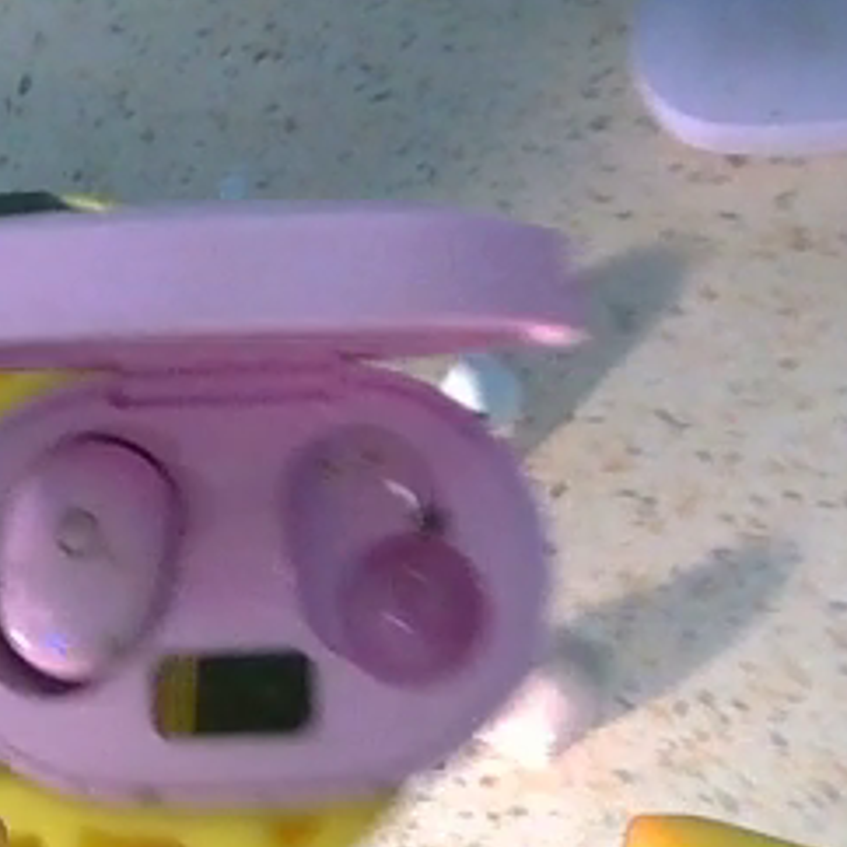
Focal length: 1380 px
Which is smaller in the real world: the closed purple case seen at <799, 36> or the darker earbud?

The darker earbud

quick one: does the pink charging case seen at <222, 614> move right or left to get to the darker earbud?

Left

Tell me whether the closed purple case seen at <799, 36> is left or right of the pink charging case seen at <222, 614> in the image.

Right

